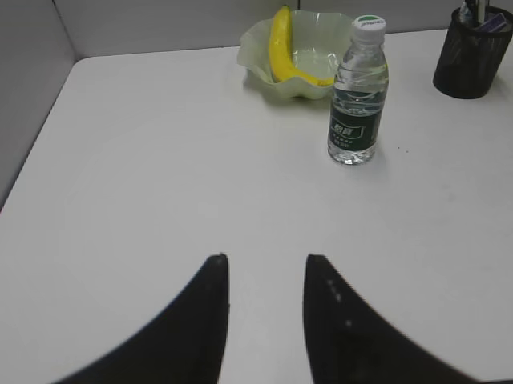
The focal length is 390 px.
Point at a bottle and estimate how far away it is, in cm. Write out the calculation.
Pixel: (362, 74)
Opposite edges: (334, 86), (385, 93)
Apparent span = √((385 − 334)² + (93 − 86)²) = 51 px
Physical span ≈ 5.3 cm
Distance from the camera = focal length × physical span / apparent span = 390 × 5.3 / 51 = 40.5 cm
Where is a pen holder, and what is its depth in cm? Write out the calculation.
Pixel: (473, 54)
Opposite edges: (458, 97), (480, 31)
Apparent span = √((480 − 458)² + (97 − 31)²) = 70 px
Physical span ≈ 9.6 cm
Distance from the camera = focal length × physical span / apparent span = 390 × 9.6 / 70 = 53.5 cm
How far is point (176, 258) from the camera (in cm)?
40.9
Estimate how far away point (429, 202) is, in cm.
44.2
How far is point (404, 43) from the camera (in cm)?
68.2
